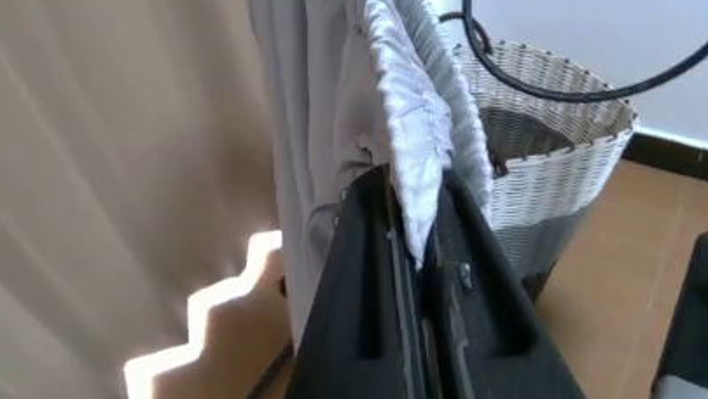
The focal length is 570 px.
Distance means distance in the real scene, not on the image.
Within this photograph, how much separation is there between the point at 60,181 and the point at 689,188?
1361 millimetres

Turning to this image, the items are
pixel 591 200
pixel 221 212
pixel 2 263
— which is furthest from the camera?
pixel 221 212

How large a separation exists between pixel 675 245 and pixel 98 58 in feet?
3.969

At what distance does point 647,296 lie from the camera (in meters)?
1.163

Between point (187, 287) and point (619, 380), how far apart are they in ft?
2.810

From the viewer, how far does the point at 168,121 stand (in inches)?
38.07

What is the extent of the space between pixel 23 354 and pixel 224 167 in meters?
0.467

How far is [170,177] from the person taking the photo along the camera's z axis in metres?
1.010

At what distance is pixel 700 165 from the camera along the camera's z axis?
138.4 centimetres

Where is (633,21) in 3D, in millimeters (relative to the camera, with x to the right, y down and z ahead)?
(633, -403, 1277)

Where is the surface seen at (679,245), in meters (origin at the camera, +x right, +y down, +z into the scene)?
(0.727, 0.103, 1.250)

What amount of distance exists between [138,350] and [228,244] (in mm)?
270

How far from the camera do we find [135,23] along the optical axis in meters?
0.857

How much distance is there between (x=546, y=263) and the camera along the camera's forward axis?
103.9 cm

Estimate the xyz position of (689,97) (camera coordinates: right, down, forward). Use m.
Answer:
(0.788, -0.241, 1.317)

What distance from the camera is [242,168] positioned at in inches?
45.96

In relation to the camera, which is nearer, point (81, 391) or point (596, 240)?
point (81, 391)

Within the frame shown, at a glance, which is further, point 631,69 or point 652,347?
point 631,69

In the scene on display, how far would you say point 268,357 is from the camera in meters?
1.148

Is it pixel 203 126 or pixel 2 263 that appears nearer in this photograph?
pixel 2 263

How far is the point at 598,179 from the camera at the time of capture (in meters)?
0.907

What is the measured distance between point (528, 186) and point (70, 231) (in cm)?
70.3

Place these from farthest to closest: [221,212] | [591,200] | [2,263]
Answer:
1. [221,212]
2. [591,200]
3. [2,263]
